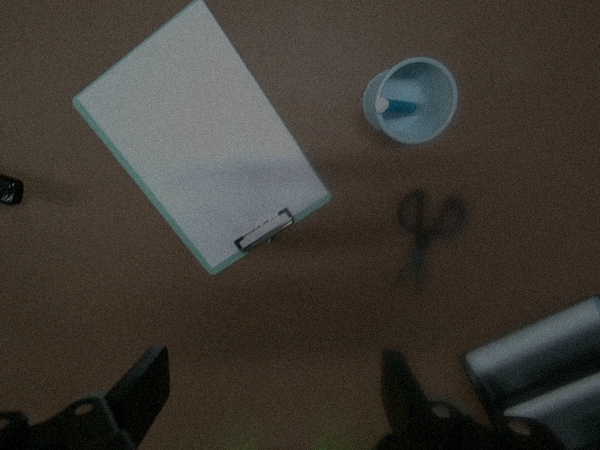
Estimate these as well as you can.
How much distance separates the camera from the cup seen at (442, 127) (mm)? I'd say 399 millimetres.
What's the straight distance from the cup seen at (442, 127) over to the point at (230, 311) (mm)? roughly 406 millimetres
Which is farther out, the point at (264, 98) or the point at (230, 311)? The point at (230, 311), it's more distant.
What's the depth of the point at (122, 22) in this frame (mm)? Close to 456 millimetres.
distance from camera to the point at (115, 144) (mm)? Close to 499 millimetres.
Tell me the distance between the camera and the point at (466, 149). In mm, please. I'd say 500 millimetres.
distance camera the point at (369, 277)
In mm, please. 559 millimetres from the camera.
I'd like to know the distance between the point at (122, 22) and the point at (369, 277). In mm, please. The distance is about 486 millimetres.
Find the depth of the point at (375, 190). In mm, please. Roughly 519 millimetres.
